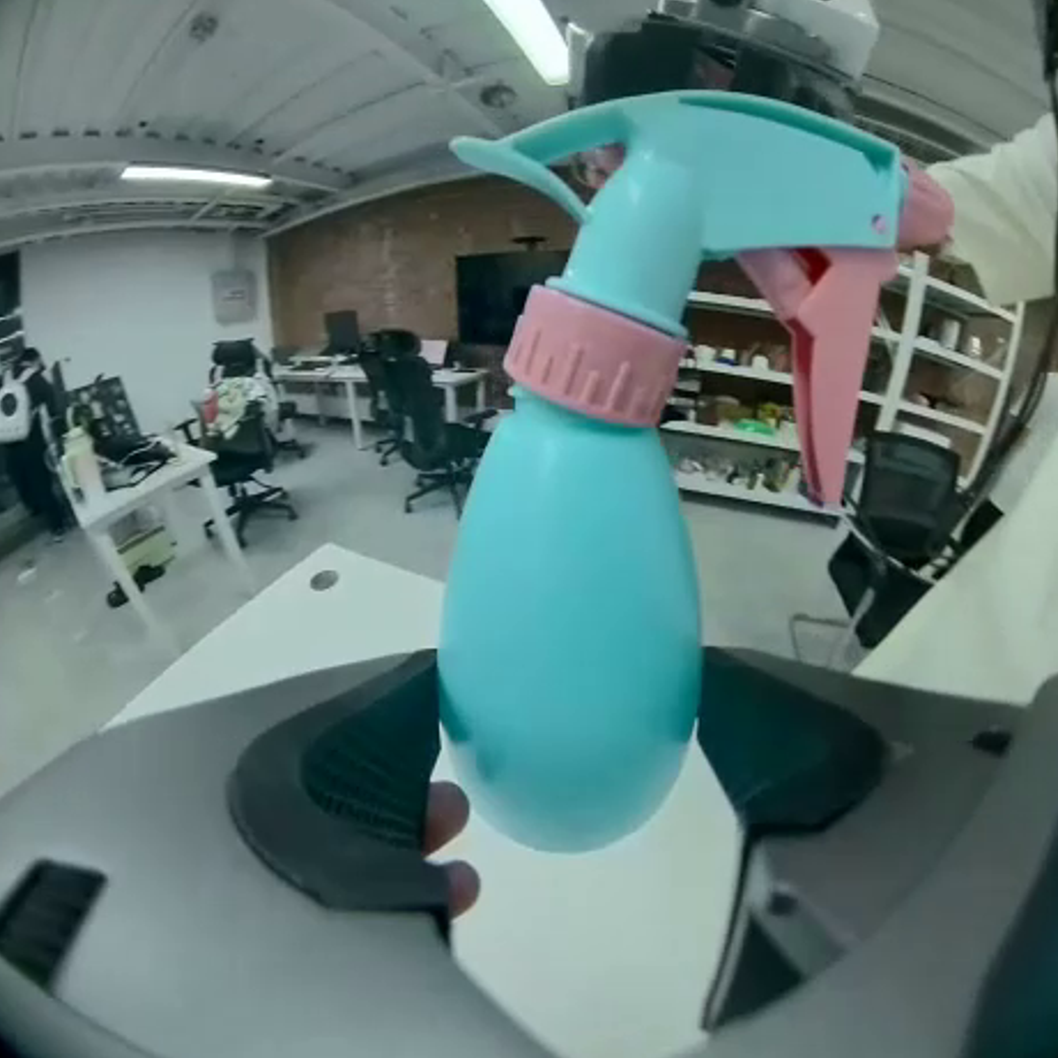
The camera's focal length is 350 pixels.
| the pink collar at pixel (596, 355) camera distance (inches) | 2.2 |
| width of the pink collar at pixel (596, 355) in scene (inches) | 0.7 |
| estimated depth of the bottle at pixel (573, 606) (inches) | 2.4 |
| est. length of the pink collar at pixel (596, 355) (inches) | 1.2 |
